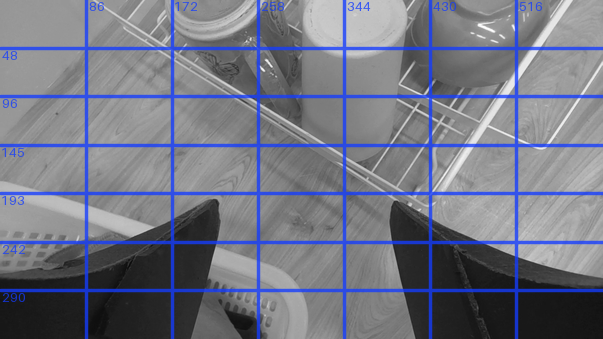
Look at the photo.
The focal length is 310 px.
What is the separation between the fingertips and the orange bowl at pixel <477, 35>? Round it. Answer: about 21 centimeters
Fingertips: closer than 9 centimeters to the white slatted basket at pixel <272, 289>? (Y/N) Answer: N
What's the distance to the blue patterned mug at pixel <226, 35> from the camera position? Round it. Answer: about 22 centimeters
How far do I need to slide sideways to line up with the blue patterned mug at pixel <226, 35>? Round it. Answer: 6 centimeters to the left
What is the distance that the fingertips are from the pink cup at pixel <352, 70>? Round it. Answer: about 9 centimeters
